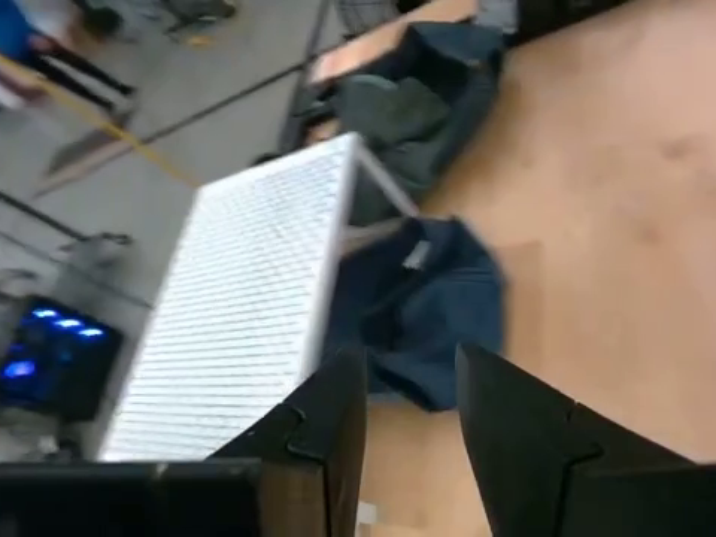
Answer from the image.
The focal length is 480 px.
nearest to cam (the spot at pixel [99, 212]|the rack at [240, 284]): The rack at [240, 284].
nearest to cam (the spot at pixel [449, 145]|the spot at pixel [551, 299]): The spot at pixel [551, 299].
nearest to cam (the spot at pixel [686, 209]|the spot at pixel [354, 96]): The spot at pixel [686, 209].
